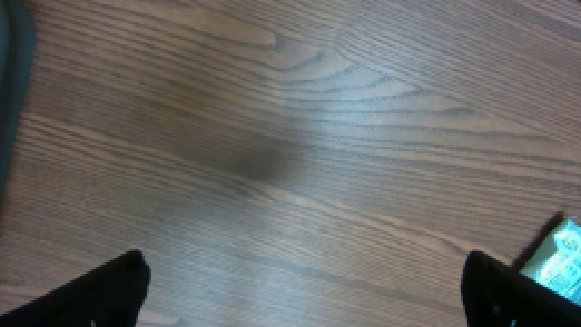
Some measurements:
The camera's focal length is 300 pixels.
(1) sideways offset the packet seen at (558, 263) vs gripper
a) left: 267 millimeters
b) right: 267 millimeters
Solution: b
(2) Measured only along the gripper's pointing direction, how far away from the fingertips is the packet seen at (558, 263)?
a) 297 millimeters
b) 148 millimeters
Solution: b
